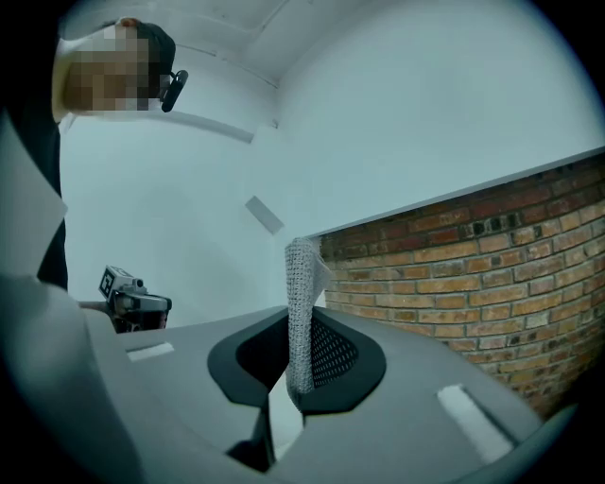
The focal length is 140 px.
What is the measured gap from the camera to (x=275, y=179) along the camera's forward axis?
2.457 feet

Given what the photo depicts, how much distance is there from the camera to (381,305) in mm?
539

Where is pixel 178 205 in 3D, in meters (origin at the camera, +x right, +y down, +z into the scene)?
(-0.577, -0.150, 0.523)

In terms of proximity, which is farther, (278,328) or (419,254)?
(419,254)

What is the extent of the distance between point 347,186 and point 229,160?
695 mm

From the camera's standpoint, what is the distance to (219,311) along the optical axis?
1.828ft

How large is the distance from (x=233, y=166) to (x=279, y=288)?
755 millimetres

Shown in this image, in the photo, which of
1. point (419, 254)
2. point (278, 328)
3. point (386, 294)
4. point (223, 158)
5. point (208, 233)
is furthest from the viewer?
point (223, 158)

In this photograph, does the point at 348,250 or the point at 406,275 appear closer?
the point at 406,275

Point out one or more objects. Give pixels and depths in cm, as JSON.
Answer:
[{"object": "cloth", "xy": [302, 302], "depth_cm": 8.2}]

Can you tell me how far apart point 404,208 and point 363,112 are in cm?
43.3

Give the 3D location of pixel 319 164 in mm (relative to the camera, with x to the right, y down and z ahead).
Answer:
(78, -347, 628)

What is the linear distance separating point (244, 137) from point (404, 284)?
1.206 m

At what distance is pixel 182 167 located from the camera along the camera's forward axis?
550 millimetres

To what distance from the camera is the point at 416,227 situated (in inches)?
17.86

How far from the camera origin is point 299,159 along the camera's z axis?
29.15 inches

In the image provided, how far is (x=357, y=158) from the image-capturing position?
19.06 inches

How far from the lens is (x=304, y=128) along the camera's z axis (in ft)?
2.338
